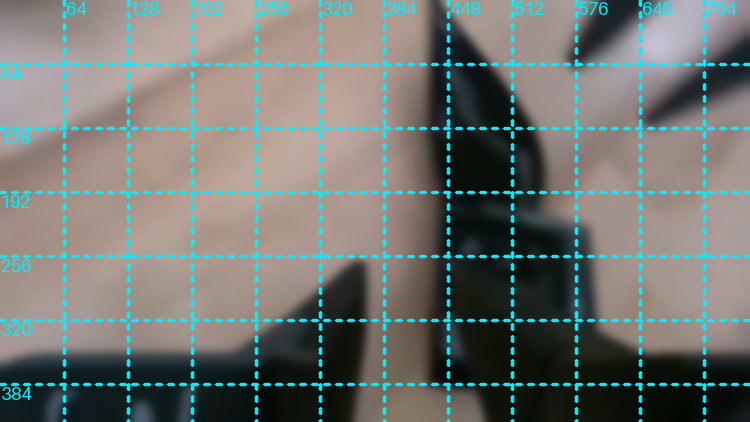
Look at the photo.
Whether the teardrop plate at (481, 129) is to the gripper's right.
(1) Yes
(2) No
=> (1) Yes
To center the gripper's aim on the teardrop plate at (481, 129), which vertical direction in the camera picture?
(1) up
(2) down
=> (1) up
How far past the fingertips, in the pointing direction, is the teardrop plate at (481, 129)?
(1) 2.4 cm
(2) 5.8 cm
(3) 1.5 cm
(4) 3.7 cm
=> (2) 5.8 cm
